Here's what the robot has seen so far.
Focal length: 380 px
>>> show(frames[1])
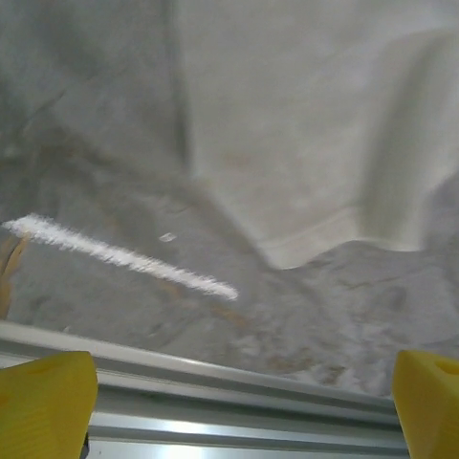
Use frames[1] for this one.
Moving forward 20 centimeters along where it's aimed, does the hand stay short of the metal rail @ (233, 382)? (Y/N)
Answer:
N
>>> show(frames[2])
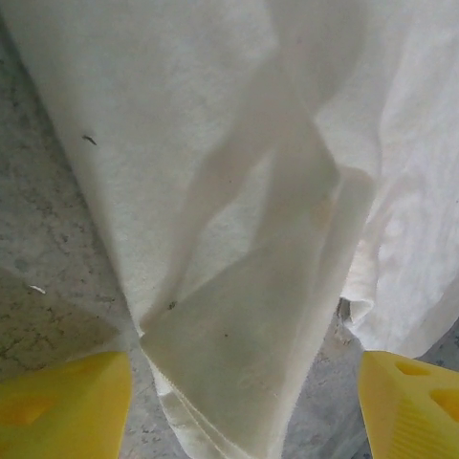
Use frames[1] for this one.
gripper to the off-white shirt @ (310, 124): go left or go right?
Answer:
right
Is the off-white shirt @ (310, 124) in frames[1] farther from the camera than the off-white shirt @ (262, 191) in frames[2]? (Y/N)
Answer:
Y
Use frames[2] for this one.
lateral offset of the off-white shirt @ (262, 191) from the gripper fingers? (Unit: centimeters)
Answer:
0.5 centimeters right
